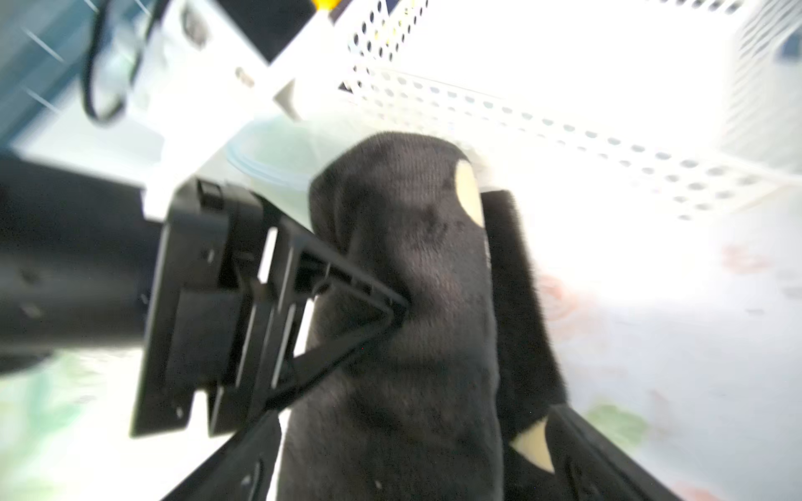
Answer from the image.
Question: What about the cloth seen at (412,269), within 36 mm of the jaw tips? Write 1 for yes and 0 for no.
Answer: 0

